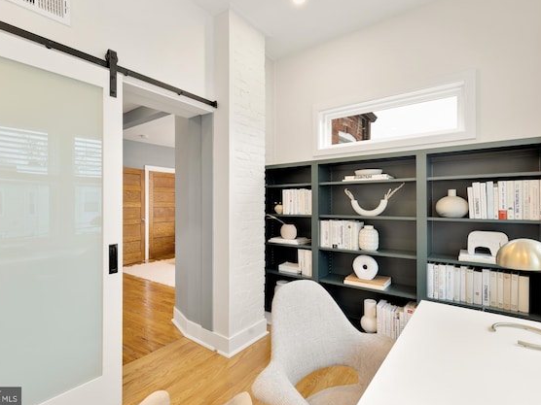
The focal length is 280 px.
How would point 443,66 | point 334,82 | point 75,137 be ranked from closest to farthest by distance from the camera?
1. point 75,137
2. point 443,66
3. point 334,82

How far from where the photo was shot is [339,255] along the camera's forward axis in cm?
286

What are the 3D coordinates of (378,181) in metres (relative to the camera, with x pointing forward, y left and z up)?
(2.41, -0.91, 0.18)

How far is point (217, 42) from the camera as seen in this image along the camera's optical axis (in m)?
2.49

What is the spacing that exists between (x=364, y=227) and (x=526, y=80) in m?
1.56

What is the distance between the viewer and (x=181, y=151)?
286 centimetres

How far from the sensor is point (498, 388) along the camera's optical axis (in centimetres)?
93

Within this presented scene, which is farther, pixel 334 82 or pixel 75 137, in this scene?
pixel 334 82

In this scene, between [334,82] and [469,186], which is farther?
[334,82]

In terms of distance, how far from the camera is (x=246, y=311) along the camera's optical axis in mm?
2592

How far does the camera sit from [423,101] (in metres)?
2.52

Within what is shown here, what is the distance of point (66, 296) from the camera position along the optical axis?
1.57 meters

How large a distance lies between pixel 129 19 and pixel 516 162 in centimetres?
292

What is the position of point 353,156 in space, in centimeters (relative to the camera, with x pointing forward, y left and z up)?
(255, -74, 41)

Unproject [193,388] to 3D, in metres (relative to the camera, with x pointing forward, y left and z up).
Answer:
(1.98, 0.54, -1.30)

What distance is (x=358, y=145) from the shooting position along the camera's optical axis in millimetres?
2725

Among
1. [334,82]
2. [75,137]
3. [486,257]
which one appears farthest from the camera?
[334,82]

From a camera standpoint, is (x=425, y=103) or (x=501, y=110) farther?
(x=425, y=103)

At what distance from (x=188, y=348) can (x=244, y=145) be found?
189 centimetres

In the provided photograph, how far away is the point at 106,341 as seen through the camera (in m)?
1.73

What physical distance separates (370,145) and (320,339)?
186cm

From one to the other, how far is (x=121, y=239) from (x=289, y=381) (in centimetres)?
134

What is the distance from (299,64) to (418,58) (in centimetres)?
120
